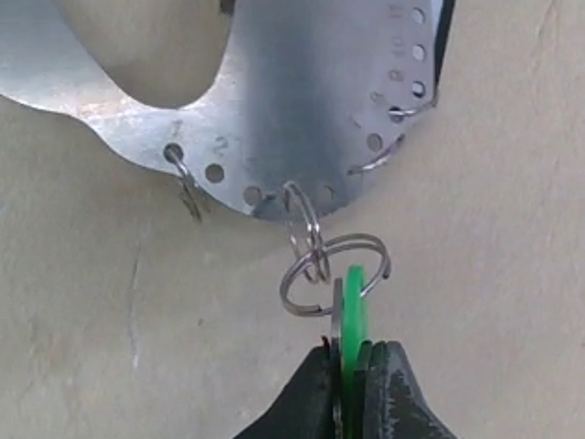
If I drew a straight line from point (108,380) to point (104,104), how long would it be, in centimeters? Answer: 6.7 centimeters
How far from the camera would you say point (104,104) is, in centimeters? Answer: 19.0 centimeters
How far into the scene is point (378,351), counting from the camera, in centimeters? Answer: 13.6 centimeters
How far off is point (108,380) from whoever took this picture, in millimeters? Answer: 203 millimeters
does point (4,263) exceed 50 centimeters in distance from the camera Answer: no
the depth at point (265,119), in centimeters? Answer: 19.7 centimeters
